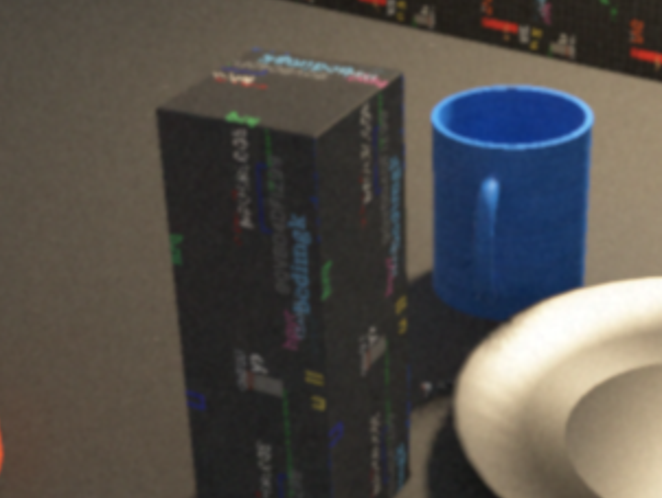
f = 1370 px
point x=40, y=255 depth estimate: 85.0 centimeters.
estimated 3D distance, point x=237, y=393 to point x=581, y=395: 20.3 centimeters.
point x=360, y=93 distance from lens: 52.5 centimeters.
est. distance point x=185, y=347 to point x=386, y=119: 12.7 centimeters.
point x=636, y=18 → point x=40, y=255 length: 61.2 centimeters.
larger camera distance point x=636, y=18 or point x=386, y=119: Point x=636, y=18.
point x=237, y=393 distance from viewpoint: 56.8 centimeters.
